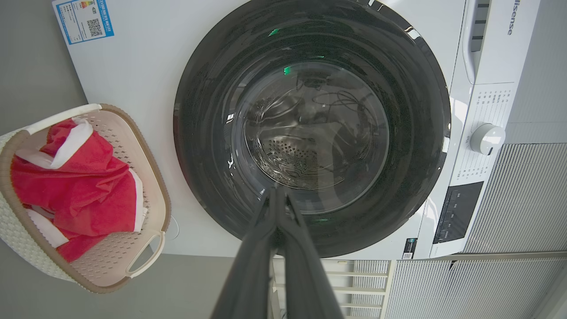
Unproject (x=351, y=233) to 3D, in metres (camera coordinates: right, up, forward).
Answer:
(0.130, -0.151, 0.407)

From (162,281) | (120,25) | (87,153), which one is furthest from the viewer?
(162,281)

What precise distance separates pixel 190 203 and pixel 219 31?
351 mm

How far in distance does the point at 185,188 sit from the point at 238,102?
227 mm

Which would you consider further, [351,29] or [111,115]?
[111,115]

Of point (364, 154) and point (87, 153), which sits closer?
point (87, 153)

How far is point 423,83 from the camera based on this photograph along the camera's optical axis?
0.28 metres

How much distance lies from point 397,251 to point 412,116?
0.32 m

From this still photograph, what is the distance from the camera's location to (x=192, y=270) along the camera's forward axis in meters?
0.74

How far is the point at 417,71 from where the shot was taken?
11.06 inches

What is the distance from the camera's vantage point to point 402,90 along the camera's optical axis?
0.30 meters

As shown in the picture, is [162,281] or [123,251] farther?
[162,281]

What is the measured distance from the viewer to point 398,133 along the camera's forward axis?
340 millimetres

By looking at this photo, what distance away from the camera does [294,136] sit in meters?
0.40

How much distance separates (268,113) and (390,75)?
0.658ft

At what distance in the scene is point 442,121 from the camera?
29.4 centimetres

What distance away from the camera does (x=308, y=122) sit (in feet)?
1.27

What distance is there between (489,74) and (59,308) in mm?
785

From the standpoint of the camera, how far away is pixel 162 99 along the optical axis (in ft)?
1.23

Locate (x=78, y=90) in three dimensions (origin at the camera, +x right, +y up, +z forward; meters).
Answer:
(-0.392, 0.123, 0.395)

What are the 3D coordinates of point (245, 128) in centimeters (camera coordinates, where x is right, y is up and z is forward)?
(-7.0, 4.8, 40.2)

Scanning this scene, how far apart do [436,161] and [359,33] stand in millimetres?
218

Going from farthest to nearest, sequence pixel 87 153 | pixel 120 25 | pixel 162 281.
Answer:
pixel 162 281 → pixel 120 25 → pixel 87 153
